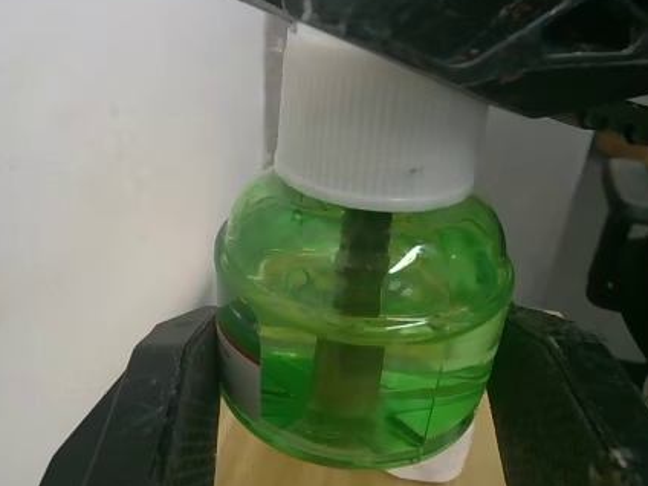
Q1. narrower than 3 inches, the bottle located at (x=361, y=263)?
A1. yes

